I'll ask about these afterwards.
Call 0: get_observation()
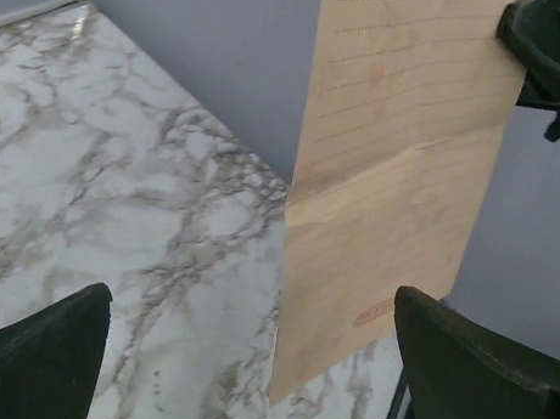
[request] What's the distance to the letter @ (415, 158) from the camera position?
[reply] 19.6 cm
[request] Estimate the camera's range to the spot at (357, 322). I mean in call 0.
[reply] 22.1 cm
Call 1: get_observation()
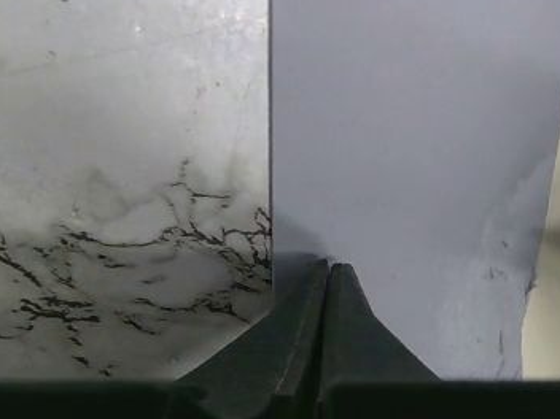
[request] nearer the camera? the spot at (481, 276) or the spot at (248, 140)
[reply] the spot at (248, 140)
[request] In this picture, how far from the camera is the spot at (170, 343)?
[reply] 14.3 cm
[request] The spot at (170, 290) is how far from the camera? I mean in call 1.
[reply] 13.9 cm
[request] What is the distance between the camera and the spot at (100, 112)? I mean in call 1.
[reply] 12.3 cm
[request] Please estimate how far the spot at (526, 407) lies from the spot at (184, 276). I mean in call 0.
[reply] 52.2 cm
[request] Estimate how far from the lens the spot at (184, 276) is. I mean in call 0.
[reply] 56.7 cm
